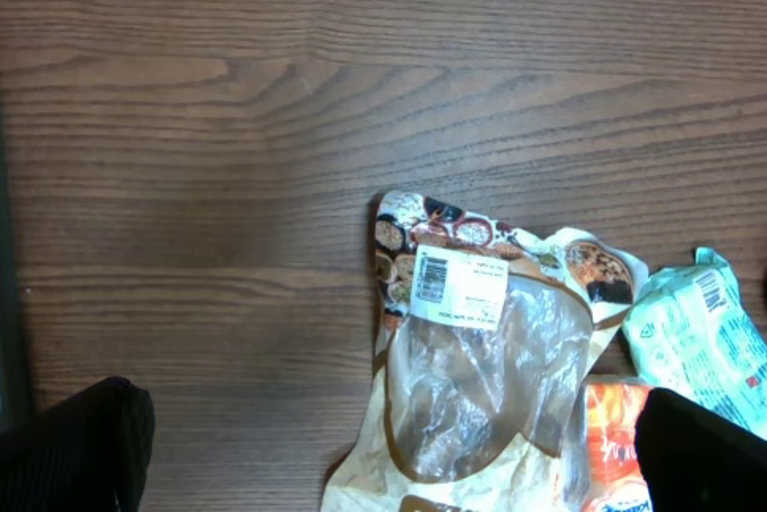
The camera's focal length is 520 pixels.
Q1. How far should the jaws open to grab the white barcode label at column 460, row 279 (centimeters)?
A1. 4.8

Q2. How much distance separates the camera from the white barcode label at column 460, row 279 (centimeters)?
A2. 27.0

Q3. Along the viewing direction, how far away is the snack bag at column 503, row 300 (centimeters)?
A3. 27.0

